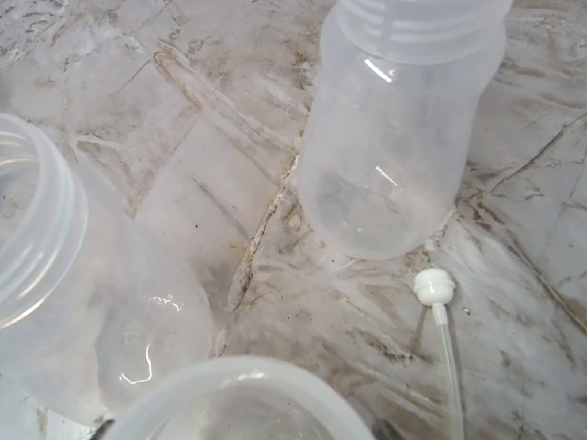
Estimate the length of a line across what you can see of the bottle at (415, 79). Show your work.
Actual size ≈ 5.7 cm
Endpoints: (320, 53), (479, 97)
Size in the image = √((479 - 320)² + (97 - 53)²) = 165 px
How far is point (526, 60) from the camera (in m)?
0.269
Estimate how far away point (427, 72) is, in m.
0.115
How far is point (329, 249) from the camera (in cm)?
22.3
